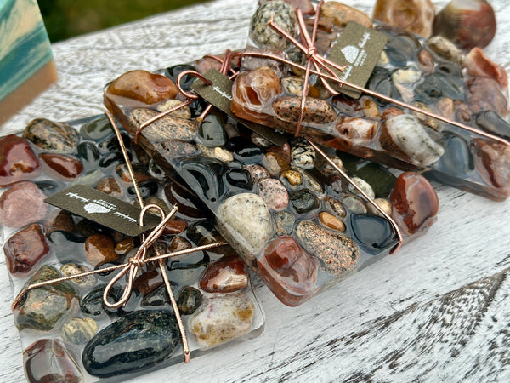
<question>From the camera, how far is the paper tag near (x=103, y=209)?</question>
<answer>10.9 inches</answer>
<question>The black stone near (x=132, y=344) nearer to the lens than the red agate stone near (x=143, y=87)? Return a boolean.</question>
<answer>True</answer>
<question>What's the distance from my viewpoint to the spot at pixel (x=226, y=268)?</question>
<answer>10.7 inches</answer>
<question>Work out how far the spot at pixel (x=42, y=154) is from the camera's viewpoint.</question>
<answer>11.8 inches</answer>
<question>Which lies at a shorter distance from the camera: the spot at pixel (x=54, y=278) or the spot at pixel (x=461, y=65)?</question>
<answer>The spot at pixel (x=54, y=278)</answer>
